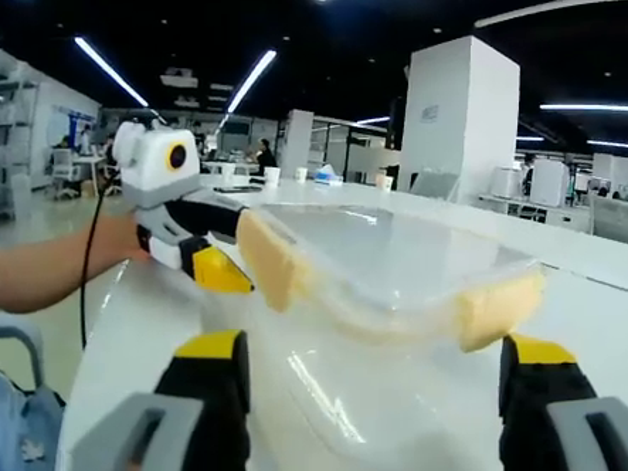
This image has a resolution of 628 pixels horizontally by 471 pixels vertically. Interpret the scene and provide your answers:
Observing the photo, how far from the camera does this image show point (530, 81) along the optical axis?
3056 mm

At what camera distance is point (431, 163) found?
3.098 m

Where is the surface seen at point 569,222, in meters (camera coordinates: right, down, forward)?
(1.955, -0.059, 1.689)

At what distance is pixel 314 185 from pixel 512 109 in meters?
3.026

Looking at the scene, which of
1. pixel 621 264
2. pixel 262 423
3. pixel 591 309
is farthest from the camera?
pixel 621 264

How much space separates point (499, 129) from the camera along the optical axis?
279.9 centimetres

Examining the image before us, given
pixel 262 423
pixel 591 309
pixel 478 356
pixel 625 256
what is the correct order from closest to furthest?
pixel 262 423
pixel 478 356
pixel 591 309
pixel 625 256

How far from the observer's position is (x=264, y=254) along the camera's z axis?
0.473ft

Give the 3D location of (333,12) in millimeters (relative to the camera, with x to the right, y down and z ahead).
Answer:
(104, -2633, 2822)

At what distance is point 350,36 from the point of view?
10.936 ft

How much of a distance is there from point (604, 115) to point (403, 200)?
5.093 m

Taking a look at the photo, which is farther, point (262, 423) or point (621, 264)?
point (621, 264)

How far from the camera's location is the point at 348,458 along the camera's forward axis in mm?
104

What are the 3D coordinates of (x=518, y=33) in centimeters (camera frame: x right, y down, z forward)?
(219.5, -228.7, 218.1)

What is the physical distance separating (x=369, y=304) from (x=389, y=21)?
3.833m

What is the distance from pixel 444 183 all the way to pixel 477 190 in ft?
4.598

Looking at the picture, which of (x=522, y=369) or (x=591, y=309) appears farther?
(x=591, y=309)

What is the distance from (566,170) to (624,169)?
178.12 inches

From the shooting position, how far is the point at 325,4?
2.704 metres

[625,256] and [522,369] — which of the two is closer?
[522,369]

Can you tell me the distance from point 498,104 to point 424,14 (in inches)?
54.17

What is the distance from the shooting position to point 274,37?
3.615 meters

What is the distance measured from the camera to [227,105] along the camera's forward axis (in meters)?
5.749
